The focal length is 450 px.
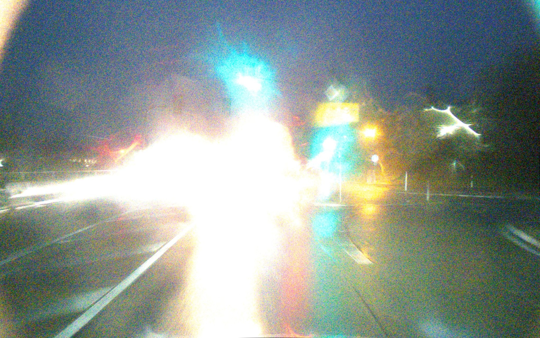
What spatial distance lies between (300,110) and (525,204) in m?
11.2

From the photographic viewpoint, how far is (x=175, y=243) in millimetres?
9083

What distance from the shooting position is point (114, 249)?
8197 mm

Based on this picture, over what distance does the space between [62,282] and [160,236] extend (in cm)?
410

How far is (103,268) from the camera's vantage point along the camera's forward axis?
6905 millimetres

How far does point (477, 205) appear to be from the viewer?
19.2 meters

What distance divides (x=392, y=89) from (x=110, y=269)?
1852 cm

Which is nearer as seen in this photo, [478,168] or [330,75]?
[330,75]

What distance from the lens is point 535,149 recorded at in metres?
40.7

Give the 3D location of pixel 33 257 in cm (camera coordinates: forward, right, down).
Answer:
(747, -396, 144)

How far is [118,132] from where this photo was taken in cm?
4518

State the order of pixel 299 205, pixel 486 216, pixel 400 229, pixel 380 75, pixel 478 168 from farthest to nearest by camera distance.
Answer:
pixel 478 168
pixel 380 75
pixel 486 216
pixel 299 205
pixel 400 229

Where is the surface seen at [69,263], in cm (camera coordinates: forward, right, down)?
(697, -314, 143)

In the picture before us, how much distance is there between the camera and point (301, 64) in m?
22.7

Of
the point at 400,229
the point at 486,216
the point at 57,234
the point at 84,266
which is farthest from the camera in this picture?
the point at 486,216

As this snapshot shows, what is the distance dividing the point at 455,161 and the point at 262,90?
27.0m

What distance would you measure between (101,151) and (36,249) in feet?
128

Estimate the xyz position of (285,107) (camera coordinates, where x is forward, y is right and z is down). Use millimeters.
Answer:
(23162, 588, -2839)

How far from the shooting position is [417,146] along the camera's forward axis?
50.6m

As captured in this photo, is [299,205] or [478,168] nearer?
[299,205]

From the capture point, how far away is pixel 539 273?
6.78 m

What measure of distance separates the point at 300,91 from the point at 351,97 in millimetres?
2577

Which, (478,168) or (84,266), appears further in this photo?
(478,168)
